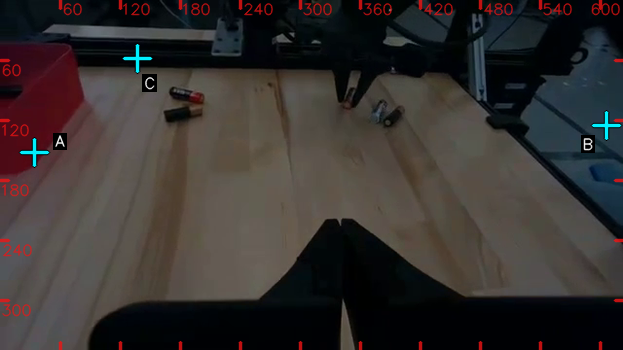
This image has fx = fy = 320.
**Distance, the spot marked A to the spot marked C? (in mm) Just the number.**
248

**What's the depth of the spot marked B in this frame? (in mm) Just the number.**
2217

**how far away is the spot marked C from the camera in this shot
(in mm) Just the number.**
515

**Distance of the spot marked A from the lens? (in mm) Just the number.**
334

